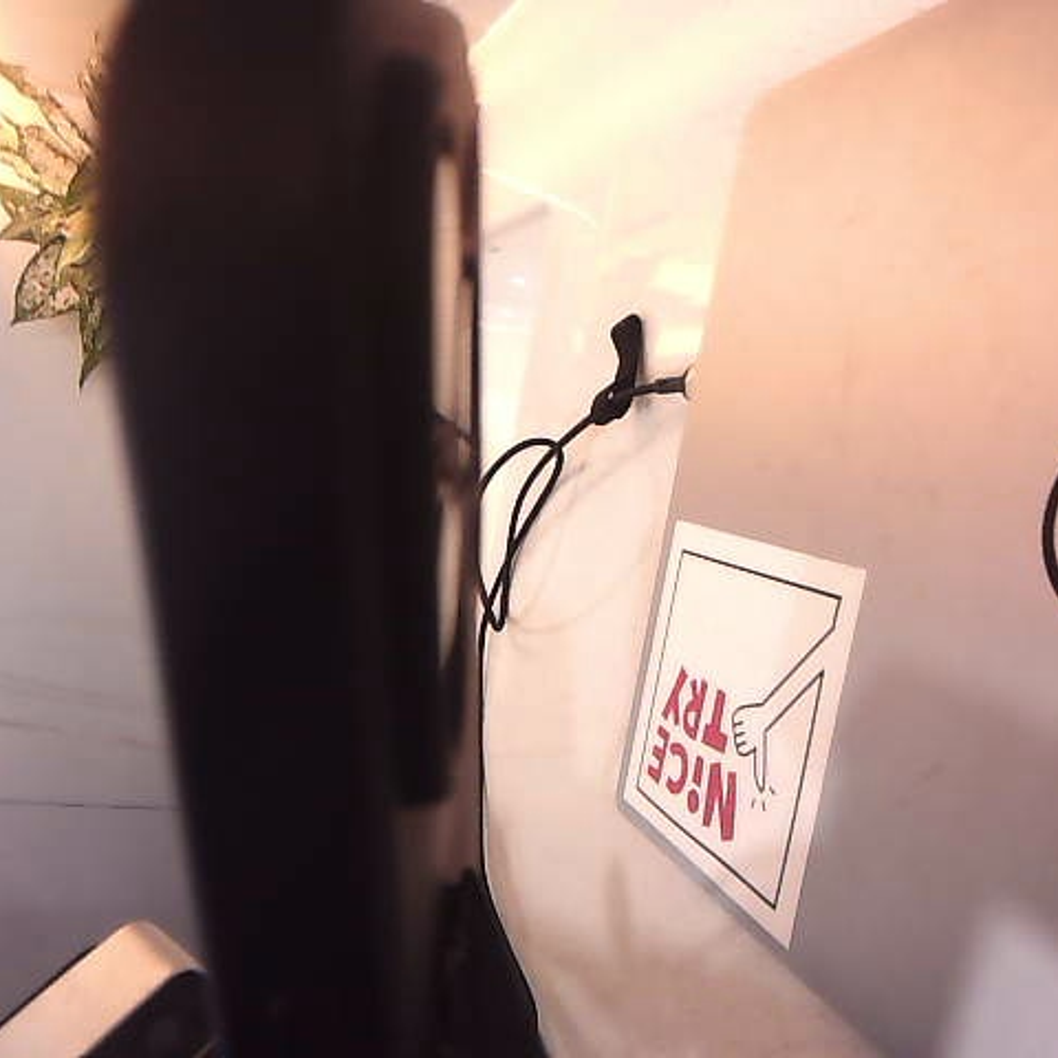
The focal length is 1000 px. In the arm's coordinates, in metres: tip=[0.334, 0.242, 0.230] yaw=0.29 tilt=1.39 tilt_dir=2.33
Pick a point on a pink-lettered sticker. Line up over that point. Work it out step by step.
Pink-lettered sticker: at (735, 719)
Going straight down, the gripper lands: right of the picture
Gap right in the picture ≈ -0.117 m
Gap up in the picture ≈ 0.074 m
Picture right, in the arm's axes = (cos(yaw), sin(yaw)) = (cos(0.29), sin(0.29)) = (0.958, 0.286)
Picture up, in the arm's axes = (-sin(yaw), cos(yaw)) = (-0.286, 0.958)
Move = gap right × picture right + gap up × picture up = -0.117 × (0.958, 0.286) + 0.074 × (-0.286, 0.958) = (-0.133, 0.037) m
Target = tip + move = (0.334, 0.242) + (-0.133, 0.037) = (0.201, 0.279) m
Length of the move = √((-0.133)² + 0.037²) = 0.138 m
Lined up before moving (within 0.02 m)? 0.138 ≥ 0.02, so no
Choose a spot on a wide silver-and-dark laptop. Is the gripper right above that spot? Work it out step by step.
Wide silver-and-dark laptop: at (955, 329)
Going straight down, the gripper lands: right of the picture
Gap right in the picture ≈ -0.017 m
Gap up in the picture ≈ 0.127 m
Picture right, in the arm's axes = (cos(yaw), sin(yaw)) = (cos(0.29), sin(0.29)) = (0.958, 0.286)
Picture up, in the arm's axes = (-sin(yaw), cos(yaw)) = (-0.286, 0.958)
Move = gap right × picture right + gap up × picture up = -0.017 × (0.958, 0.286) + 0.127 × (-0.286, 0.958) = (-0.053, 0.117) m
Target = tip + move = (0.334, 0.242) + (-0.053, 0.117) = (0.281, 0.359) m
Length of the move = √((-0.053)² + 0.117²) = 0.128 m
Lined up (within 0.02 m)? 0.128 ≥ 0.02, so no
